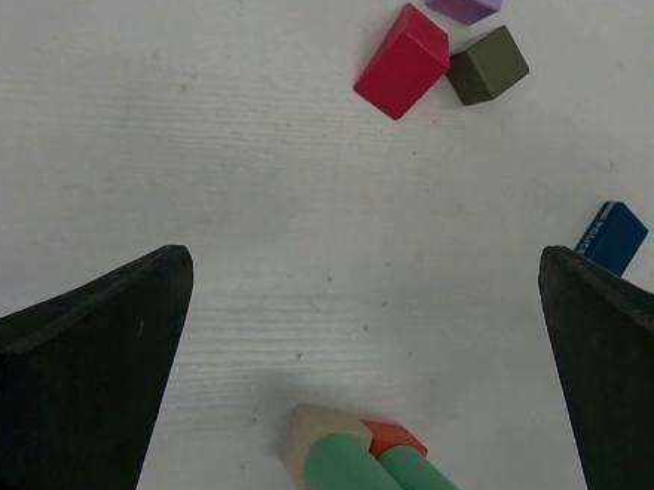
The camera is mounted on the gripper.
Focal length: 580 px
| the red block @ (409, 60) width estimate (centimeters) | 3 |
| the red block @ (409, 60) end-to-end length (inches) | 2 |
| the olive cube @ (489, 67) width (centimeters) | 4 |
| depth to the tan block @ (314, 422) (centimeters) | 26 |
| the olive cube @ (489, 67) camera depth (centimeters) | 29 |
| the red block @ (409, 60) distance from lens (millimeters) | 281 |
